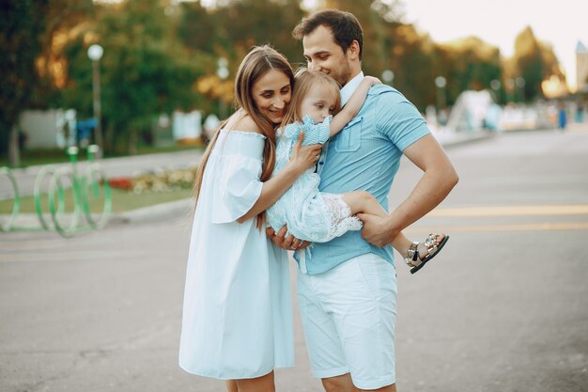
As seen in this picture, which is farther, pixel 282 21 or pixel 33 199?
pixel 282 21

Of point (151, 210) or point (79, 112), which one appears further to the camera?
point (79, 112)

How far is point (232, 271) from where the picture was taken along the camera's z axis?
304 cm

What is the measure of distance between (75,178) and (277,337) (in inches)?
431

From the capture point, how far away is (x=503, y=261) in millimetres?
8867

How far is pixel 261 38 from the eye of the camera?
56.0 m

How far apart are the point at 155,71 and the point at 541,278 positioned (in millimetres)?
35532

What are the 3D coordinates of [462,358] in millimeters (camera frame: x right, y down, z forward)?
(1121, 1081, 5406)

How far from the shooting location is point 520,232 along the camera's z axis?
1091cm

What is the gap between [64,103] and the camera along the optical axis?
39.8m

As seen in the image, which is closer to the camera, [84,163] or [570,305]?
[570,305]

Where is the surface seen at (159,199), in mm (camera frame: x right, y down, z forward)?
(-2679, 75, 16156)

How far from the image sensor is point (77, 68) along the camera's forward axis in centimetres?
3984

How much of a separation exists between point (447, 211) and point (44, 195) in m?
10.1

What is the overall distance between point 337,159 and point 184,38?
61.2m

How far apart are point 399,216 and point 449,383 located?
228cm

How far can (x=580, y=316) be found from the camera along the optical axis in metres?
6.38

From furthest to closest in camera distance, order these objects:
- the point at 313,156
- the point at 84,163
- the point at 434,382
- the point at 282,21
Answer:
1. the point at 282,21
2. the point at 84,163
3. the point at 434,382
4. the point at 313,156

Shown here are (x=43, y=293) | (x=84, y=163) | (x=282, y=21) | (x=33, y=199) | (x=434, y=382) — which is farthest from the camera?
(x=282, y=21)

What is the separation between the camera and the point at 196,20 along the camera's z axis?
6203cm

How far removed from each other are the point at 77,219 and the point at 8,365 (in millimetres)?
7974

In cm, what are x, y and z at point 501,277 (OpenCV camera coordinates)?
(204, 81, 802)

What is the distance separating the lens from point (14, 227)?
13172mm
